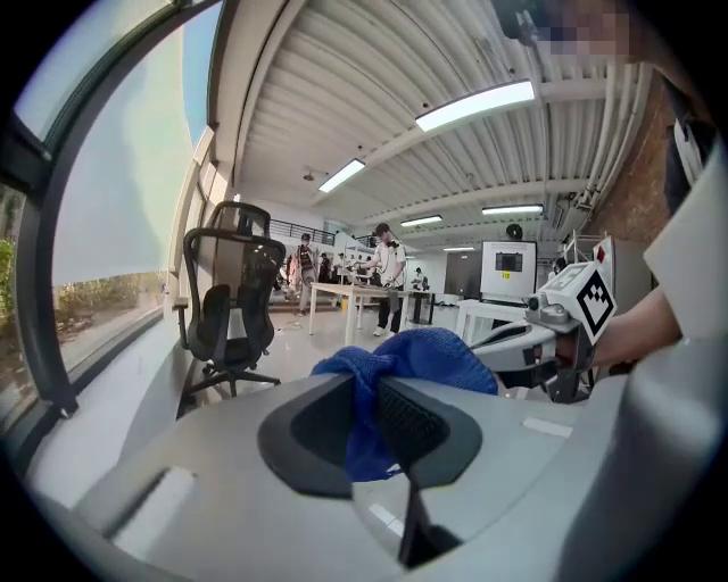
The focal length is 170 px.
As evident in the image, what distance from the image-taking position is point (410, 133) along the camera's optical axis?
67.95 inches

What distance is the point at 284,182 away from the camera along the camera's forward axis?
323.4cm

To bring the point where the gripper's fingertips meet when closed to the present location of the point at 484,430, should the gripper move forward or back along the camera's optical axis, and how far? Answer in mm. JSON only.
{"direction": "back", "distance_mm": 69}

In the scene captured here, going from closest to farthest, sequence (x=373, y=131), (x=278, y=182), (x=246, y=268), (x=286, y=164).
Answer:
(x=246, y=268), (x=373, y=131), (x=286, y=164), (x=278, y=182)

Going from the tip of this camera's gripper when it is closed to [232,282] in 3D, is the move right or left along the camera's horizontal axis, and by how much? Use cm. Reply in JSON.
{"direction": "left", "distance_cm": 68.9}

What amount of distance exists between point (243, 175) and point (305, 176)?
163.4cm

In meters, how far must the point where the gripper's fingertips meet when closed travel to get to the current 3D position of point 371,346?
2.233

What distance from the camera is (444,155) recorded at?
207.7 centimetres

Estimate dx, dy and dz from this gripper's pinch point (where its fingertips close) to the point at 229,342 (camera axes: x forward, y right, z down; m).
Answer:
(0.618, -0.680, 0.224)

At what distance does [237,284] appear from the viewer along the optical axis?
31.76 inches

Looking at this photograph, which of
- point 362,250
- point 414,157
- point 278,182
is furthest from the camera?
point 362,250

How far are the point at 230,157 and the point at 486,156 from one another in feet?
12.852

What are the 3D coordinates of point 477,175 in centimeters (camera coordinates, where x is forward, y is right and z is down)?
(234.9, 202.8, -198.4)

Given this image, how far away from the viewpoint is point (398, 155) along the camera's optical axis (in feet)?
7.468

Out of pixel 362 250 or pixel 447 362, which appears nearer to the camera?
pixel 447 362

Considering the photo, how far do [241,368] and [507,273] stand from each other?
73.34 inches

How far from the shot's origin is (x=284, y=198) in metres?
3.724

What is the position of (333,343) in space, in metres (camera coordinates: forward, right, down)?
(2.167, -0.359, 0.724)

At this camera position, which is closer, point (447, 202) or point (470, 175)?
point (470, 175)

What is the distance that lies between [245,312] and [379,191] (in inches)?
145.37

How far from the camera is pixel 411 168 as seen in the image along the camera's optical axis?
258.2 cm

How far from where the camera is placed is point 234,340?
751 millimetres

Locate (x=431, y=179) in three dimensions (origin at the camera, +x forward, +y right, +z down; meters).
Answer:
(2.778, 1.321, -2.065)

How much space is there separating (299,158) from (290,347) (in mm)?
3027

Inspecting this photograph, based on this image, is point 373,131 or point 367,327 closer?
point 373,131

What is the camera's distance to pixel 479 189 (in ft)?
8.951

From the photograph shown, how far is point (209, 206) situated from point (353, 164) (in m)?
2.285
